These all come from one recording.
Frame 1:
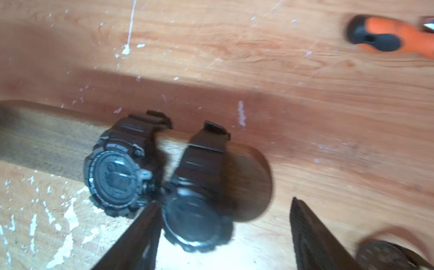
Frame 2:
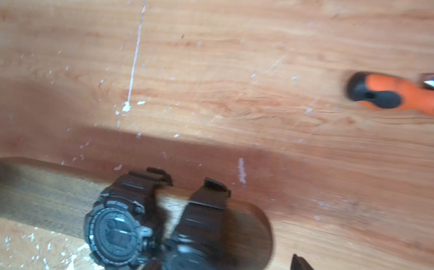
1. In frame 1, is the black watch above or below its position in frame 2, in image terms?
Above
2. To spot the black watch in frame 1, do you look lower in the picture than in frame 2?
No
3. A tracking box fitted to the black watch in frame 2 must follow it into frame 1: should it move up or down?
Up
